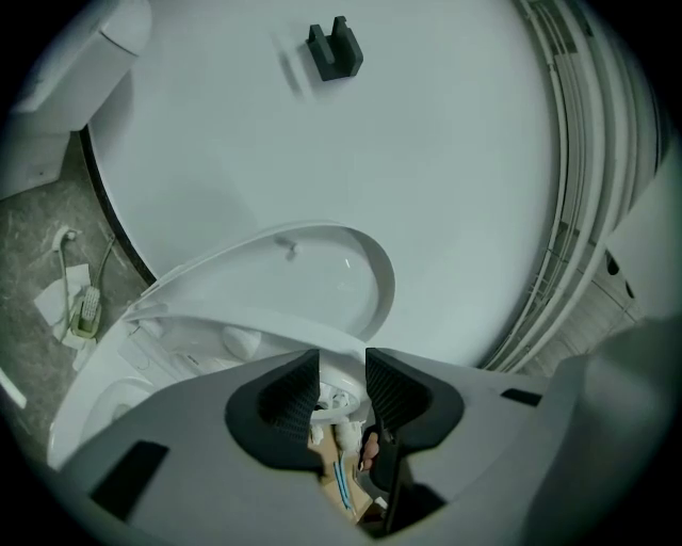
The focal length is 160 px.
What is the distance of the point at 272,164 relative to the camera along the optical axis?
0.342 meters

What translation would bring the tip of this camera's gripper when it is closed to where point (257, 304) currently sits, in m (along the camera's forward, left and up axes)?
(0.187, 0.173, -0.010)

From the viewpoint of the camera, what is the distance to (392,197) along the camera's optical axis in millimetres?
461

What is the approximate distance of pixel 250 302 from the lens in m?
0.291

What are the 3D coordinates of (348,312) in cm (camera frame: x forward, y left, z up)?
(37.3, -2.1, -9.5)

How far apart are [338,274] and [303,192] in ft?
0.811

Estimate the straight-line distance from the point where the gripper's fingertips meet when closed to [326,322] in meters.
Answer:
0.265

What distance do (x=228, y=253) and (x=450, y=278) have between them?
0.814 meters

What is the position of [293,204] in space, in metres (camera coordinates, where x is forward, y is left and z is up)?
(0.402, 0.125, 0.185)

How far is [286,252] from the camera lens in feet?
0.898

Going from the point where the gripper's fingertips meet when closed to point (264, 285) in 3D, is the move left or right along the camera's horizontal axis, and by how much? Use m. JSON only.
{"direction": "left", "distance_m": 0.150}

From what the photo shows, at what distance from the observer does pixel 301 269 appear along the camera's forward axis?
296 mm

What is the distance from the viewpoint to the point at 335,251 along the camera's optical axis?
303 mm

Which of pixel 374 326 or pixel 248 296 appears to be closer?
pixel 248 296

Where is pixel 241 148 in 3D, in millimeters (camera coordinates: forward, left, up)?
(302, 245, 309)

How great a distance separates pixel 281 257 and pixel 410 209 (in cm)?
44.3

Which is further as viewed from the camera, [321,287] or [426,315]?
[426,315]

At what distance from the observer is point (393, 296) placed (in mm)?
357

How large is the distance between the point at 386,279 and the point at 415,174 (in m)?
0.372

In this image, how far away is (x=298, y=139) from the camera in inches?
13.12

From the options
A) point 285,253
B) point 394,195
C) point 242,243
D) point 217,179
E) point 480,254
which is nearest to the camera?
point 242,243

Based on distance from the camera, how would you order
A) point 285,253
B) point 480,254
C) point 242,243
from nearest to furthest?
point 242,243
point 285,253
point 480,254

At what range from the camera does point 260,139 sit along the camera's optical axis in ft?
1.004

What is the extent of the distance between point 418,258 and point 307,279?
0.445 m

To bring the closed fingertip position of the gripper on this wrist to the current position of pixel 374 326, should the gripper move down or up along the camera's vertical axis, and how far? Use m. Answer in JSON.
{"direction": "down", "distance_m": 0.083}

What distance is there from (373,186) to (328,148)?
164 millimetres

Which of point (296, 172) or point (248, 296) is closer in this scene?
point (248, 296)
